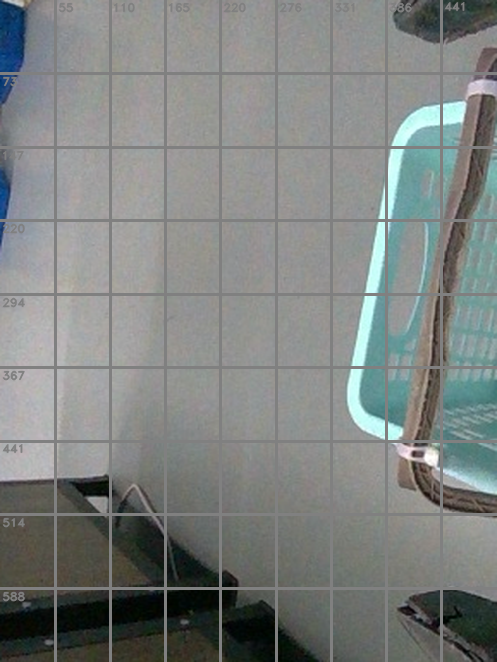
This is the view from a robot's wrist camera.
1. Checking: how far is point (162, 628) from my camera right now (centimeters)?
about 98.6 cm
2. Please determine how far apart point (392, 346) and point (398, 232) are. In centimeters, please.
about 10.4 cm
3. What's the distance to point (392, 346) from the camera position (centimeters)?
about 63.5 cm
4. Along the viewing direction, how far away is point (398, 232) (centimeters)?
about 61.3 cm
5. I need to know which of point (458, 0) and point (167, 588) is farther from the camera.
point (167, 588)
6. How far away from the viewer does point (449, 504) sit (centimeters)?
about 41.7 cm
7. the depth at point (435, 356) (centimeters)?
about 39.9 cm
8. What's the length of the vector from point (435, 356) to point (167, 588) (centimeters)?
about 81.8 cm
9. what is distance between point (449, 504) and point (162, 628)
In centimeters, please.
about 70.5 cm
